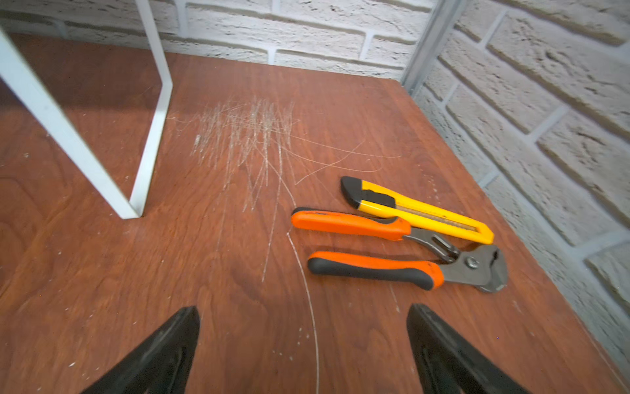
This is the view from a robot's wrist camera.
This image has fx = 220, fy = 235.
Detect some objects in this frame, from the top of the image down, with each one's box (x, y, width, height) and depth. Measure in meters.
1. white metal frame: [401, 0, 67, 97]; 0.373 m
2. yellow utility knife: [341, 176, 153, 69]; 0.217 m
3. orange pliers: [291, 208, 217, 84]; 0.200 m

